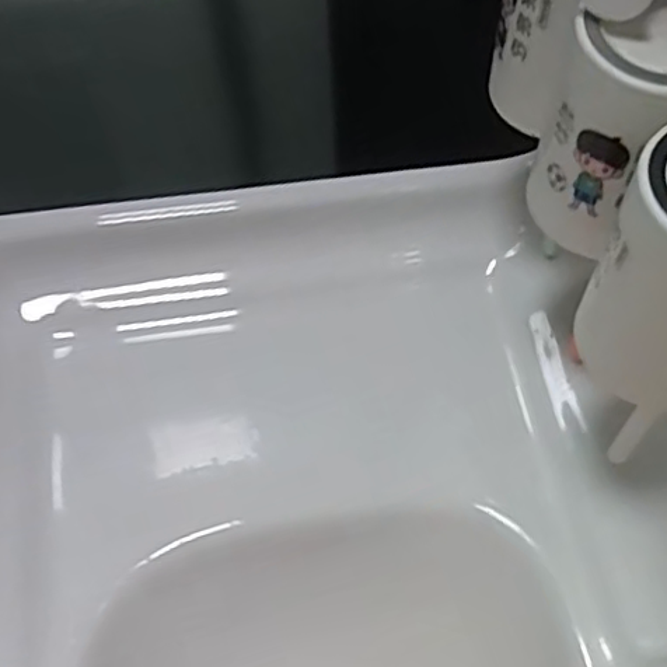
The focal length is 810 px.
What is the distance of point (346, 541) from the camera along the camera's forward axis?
19.90 inches

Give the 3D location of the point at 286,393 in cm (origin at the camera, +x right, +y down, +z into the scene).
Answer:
(-3.0, 4.0, 53.6)

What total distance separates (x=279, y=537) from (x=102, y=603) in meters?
0.114

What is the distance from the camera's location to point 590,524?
469 mm

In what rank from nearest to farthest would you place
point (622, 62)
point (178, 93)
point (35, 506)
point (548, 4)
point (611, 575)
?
point (622, 62), point (548, 4), point (611, 575), point (35, 506), point (178, 93)

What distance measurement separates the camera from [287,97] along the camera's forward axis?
77.1 centimetres

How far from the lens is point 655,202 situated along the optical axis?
263 mm

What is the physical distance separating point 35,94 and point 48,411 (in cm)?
33.7

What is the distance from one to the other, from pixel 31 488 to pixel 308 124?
17.68 inches

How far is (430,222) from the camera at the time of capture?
0.558 meters

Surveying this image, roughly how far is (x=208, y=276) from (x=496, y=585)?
0.892 ft

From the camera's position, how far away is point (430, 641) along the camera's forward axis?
19.70 inches

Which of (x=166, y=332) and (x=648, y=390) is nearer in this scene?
(x=648, y=390)

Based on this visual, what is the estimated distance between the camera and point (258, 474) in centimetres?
52.6

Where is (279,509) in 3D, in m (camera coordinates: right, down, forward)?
(-0.033, 0.113, 0.514)

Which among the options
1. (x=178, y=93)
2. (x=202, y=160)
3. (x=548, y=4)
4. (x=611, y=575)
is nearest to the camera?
(x=548, y=4)

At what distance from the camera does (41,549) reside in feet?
1.650

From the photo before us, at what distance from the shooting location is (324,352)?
1.768 feet

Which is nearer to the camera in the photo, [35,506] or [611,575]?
[611,575]

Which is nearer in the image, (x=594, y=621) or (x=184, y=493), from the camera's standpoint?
(x=594, y=621)

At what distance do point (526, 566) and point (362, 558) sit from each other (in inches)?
4.09

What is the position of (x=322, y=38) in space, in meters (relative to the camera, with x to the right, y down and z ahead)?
(-0.006, -0.249, 0.709)

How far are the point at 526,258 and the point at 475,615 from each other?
0.240 m
